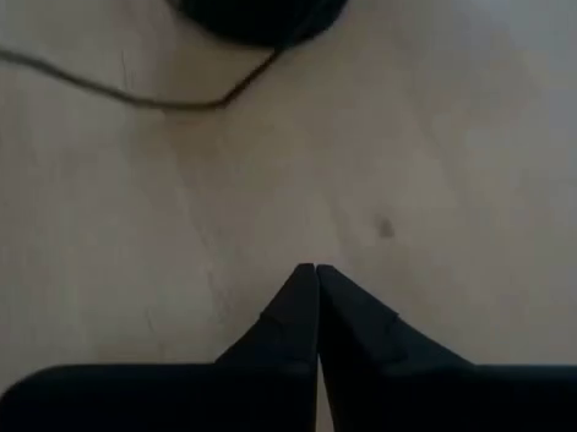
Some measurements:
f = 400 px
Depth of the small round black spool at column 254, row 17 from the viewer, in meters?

About 0.137 m

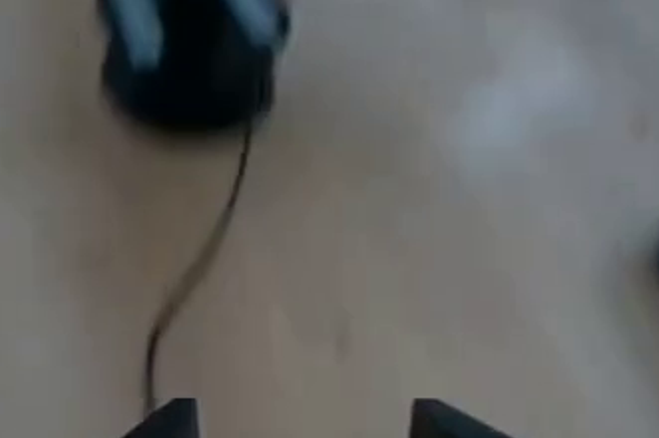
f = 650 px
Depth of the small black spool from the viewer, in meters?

About 0.220 m

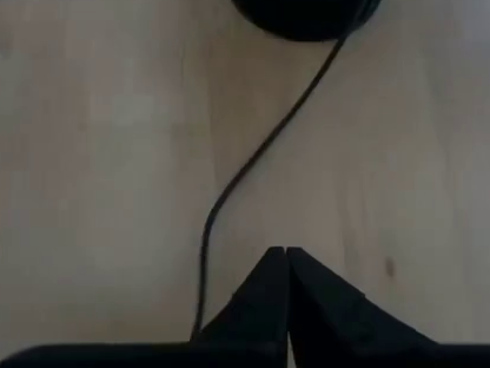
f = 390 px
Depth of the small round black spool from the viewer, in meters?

About 0.141 m

